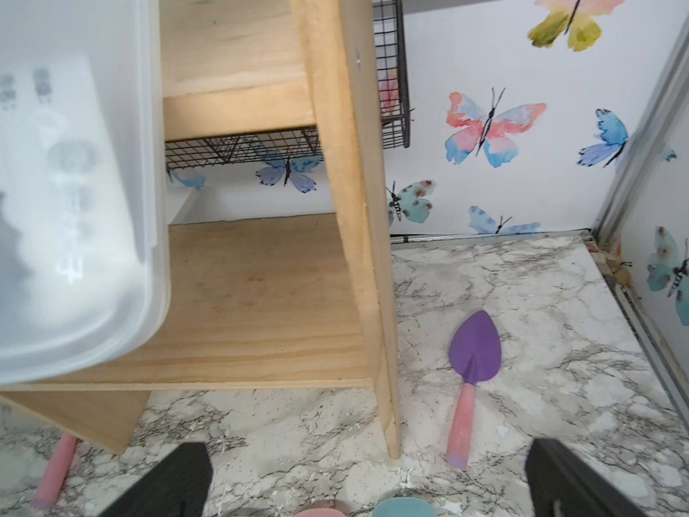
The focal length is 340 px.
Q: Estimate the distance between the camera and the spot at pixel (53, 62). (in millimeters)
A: 107 millimeters.
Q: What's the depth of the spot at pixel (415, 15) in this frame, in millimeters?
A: 447 millimeters.
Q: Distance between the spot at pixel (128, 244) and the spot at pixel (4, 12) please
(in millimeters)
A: 74 millimeters.
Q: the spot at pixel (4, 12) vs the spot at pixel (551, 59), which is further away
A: The spot at pixel (551, 59).
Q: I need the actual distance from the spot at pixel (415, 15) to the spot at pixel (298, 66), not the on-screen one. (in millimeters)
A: 408 millimeters.
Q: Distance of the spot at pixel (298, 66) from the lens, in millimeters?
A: 127 millimeters.
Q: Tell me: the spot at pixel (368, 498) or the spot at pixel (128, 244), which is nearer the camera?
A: The spot at pixel (128, 244).
